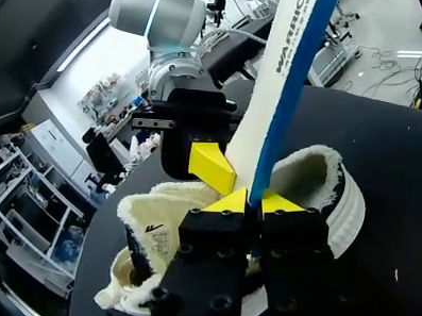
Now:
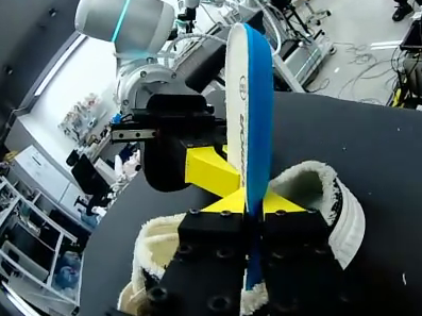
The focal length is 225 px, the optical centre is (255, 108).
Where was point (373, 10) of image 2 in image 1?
[401, 17]
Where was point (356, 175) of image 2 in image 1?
[362, 167]
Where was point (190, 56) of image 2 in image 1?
[216, 46]
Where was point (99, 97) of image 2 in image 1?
[121, 78]
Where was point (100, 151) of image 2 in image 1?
[117, 132]
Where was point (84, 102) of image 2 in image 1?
[106, 82]
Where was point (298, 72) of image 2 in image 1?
[321, 72]
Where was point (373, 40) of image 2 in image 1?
[399, 48]
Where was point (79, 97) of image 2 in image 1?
[101, 76]
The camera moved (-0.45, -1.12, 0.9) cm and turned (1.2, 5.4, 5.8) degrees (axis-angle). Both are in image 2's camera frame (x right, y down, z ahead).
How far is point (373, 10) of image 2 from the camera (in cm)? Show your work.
Same point in image 1: (401, 17)
Lens distortion: too large to triangulate
Depth ≈ 201.2 cm
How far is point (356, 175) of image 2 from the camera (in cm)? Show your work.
Same point in image 1: (362, 167)
Lens distortion: too large to triangulate
Depth ≈ 16.9 cm
